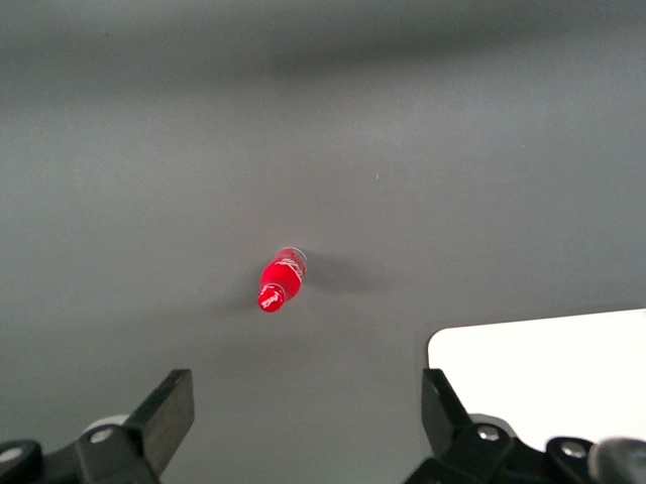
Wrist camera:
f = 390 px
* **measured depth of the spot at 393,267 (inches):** 23.5
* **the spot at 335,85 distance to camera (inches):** 21.8
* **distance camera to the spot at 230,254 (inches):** 23.3
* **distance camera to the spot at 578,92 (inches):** 21.9
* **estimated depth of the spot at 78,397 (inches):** 24.8
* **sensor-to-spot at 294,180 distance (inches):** 22.7
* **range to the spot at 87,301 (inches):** 23.8
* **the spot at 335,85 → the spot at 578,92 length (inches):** 13.8
